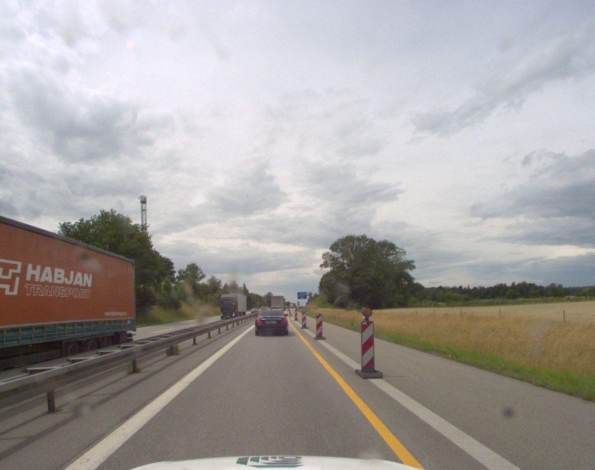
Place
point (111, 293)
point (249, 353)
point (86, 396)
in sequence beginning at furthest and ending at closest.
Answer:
point (111, 293)
point (249, 353)
point (86, 396)

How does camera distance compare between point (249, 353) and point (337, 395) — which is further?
point (249, 353)

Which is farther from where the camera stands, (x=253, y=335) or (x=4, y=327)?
(x=253, y=335)

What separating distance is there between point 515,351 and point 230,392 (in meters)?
11.1

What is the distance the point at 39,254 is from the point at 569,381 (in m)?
12.5

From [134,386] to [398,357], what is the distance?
24.0 ft

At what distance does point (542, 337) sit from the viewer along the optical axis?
17.5 metres

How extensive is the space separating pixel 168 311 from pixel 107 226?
21981 millimetres

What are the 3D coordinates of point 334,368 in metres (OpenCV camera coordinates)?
(0.91, 3.23, 9.52)

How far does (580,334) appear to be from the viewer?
16250mm

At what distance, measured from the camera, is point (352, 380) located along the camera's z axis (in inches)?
311

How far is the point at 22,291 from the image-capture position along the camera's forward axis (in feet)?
31.2

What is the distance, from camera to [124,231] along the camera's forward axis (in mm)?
50074

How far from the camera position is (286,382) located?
7.73 metres

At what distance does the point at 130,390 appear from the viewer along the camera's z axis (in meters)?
7.25

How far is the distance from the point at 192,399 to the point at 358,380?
137 inches

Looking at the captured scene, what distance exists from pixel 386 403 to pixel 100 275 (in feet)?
38.8

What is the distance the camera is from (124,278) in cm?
1639

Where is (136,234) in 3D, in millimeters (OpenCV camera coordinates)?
(-19690, -85, 47855)

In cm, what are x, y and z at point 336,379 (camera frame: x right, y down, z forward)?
(81, 299, 813)

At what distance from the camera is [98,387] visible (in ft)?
26.3

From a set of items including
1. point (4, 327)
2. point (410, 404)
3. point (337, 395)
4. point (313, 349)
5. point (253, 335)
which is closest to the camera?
point (410, 404)

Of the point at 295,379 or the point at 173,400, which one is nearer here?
the point at 173,400
